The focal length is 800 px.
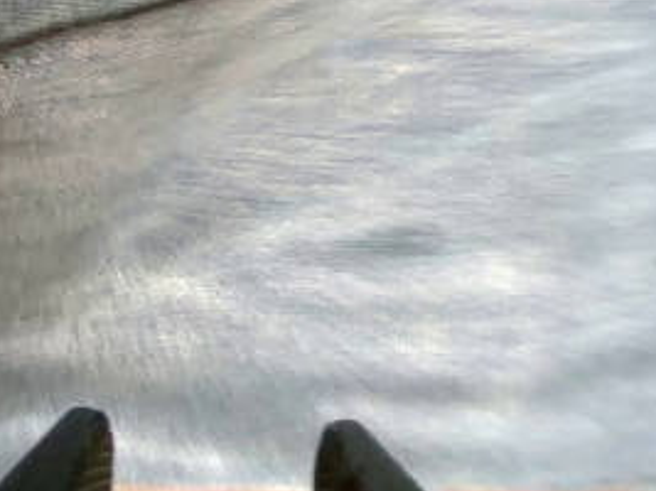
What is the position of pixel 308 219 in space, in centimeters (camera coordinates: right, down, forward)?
(-0.5, -0.6, 18.9)

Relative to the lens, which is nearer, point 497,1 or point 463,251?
point 497,1

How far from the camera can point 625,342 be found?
0.819ft

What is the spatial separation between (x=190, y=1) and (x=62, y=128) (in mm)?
37

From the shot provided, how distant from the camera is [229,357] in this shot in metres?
0.202

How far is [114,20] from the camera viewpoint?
0.149 meters

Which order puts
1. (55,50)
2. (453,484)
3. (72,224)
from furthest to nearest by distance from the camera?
(453,484) > (72,224) > (55,50)

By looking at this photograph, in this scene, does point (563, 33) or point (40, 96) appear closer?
point (40, 96)

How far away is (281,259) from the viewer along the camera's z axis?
19.2 cm

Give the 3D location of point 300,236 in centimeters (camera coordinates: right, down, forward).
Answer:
(-0.7, -0.2, 19.0)

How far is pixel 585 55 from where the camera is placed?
0.193 meters

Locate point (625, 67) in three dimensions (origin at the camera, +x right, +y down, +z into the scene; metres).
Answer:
(0.071, -0.043, 0.200)

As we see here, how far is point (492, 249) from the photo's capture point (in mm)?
215

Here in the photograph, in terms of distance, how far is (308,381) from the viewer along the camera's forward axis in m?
0.214

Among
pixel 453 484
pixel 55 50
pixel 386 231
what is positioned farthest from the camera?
pixel 453 484

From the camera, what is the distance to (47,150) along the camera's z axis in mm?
158

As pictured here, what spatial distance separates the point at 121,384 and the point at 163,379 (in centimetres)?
1.0

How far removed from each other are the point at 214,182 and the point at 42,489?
0.359 feet

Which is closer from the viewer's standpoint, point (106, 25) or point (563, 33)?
point (106, 25)

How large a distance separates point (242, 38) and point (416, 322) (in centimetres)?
9.4

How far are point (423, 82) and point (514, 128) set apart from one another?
29 mm

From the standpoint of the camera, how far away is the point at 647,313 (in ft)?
0.810

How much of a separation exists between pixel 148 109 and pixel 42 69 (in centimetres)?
2.3
